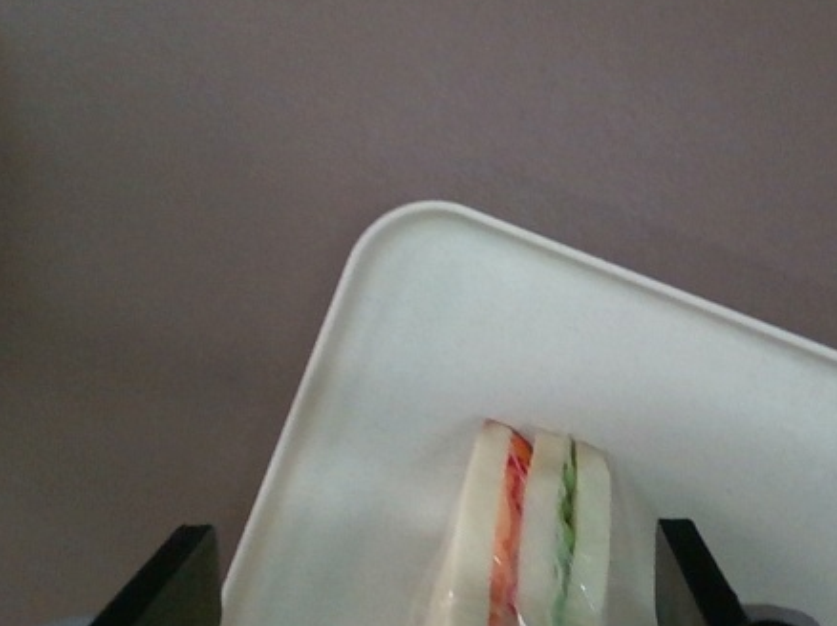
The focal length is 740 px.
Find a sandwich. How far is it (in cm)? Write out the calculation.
Pixel: (516, 598)
Edges: (442, 564), (606, 575)
Apparent span = √((606 − 442)² + (575 − 564)²) = 164 px
Actual span ≈ 5.1 cm
Depth = focal length × actual span ÷ apparent span = 740 × 5.1 ÷ 164 = 23.0 cm
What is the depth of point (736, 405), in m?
0.26
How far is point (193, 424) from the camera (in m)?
0.29
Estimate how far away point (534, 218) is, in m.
0.28
